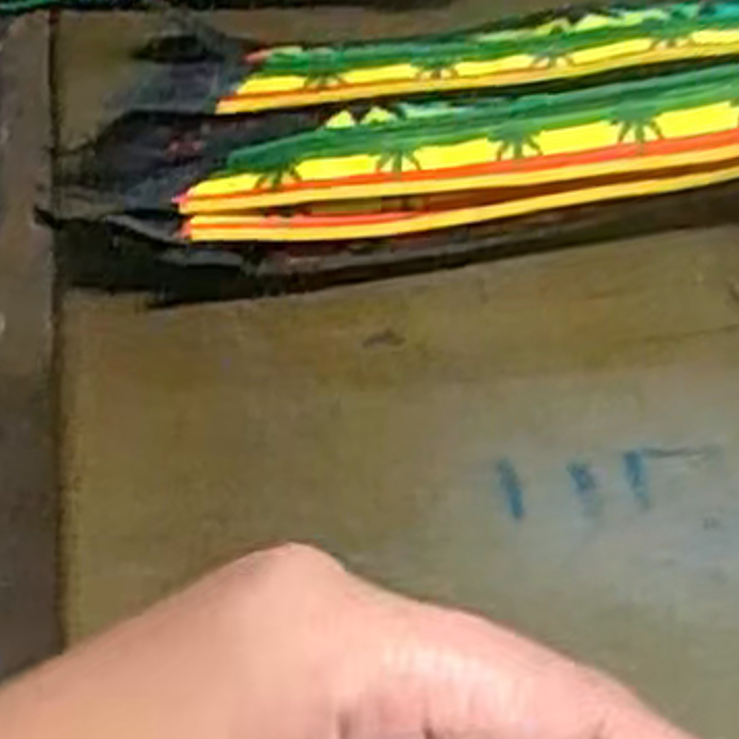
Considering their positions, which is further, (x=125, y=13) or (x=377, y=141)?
(x=125, y=13)

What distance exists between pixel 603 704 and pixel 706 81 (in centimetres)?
25.6

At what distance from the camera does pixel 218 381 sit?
16.36 inches

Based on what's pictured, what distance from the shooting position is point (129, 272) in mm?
392

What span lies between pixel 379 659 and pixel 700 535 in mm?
176

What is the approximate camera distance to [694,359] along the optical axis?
38.3cm

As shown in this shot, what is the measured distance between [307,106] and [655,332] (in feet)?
0.380

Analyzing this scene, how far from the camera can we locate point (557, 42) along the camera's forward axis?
0.433m

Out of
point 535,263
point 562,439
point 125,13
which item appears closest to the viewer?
point 562,439

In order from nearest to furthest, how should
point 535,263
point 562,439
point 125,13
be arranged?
point 562,439 → point 535,263 → point 125,13

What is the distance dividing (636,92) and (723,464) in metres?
0.106

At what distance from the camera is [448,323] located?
0.391m

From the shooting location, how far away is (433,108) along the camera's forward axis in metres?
0.406

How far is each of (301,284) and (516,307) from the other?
0.187 feet

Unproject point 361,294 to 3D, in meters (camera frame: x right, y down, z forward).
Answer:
(-0.002, -0.020, 0.397)

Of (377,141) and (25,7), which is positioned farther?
(25,7)

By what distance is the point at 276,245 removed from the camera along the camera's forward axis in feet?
1.269

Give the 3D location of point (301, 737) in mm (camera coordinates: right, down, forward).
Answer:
(-8, 44, 178)

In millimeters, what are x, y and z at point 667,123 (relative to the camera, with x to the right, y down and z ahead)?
(78, -65, 398)

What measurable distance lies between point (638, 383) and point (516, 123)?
0.079 m

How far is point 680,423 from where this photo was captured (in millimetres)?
367

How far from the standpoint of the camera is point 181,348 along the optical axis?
0.411m
